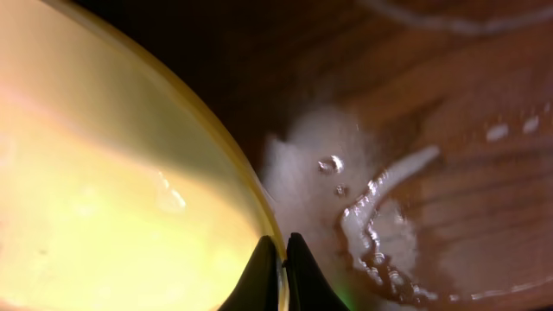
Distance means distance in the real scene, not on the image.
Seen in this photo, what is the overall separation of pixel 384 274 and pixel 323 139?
10.6 centimetres

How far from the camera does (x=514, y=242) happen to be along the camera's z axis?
0.510 feet

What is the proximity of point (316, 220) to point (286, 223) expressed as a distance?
0.60 inches

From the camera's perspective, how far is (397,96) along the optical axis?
0.106 meters

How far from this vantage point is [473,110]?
11.0 cm

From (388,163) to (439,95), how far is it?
34mm

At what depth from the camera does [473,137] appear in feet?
0.384

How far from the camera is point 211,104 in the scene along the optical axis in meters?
0.106

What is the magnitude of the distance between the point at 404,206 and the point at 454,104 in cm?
5.4

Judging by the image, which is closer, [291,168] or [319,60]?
[319,60]

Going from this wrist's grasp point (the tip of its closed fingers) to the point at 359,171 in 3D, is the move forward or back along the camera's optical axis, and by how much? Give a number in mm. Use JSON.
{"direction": "forward", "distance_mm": 30}

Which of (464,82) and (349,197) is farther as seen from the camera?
(349,197)

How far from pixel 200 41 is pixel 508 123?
0.409 feet

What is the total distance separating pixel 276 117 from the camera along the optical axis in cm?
10.9

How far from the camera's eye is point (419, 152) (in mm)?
120

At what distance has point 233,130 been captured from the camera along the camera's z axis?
0.367 feet

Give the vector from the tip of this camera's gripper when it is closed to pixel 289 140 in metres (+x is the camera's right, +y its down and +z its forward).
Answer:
(0.006, -0.041, 0.020)

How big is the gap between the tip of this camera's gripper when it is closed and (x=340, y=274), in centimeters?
9.0

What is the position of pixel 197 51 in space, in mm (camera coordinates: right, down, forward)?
(-26, -35, 95)

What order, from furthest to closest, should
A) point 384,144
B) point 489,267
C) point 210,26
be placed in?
point 489,267
point 384,144
point 210,26

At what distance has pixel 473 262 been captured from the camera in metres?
0.164

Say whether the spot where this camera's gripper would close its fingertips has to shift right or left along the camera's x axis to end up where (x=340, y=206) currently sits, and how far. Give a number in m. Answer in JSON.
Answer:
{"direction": "right", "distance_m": 0.032}

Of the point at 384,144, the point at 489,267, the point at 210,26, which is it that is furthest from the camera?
the point at 489,267

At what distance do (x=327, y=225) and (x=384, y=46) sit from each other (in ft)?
0.288

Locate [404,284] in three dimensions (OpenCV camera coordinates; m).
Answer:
(0.082, 0.082, 0.175)

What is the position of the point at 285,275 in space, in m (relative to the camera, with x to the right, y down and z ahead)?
(0.003, 0.030, 0.070)

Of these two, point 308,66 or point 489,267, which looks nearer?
point 308,66
